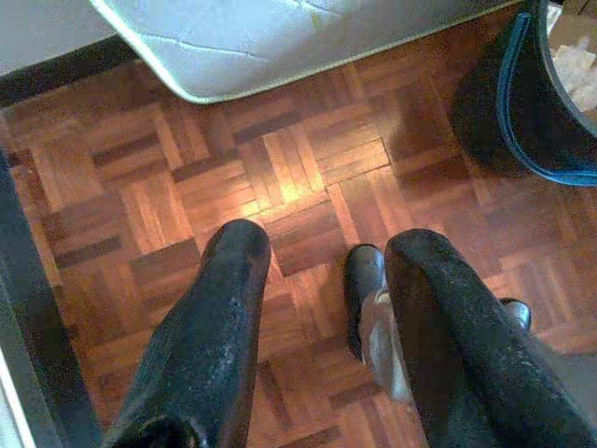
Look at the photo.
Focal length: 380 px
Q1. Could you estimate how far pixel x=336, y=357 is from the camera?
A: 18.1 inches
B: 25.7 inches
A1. B

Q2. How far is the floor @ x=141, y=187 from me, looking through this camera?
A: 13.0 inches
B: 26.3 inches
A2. B

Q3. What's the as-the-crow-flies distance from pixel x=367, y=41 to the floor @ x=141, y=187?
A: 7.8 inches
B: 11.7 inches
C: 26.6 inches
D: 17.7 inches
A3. D

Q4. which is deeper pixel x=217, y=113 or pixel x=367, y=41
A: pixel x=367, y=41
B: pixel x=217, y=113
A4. B

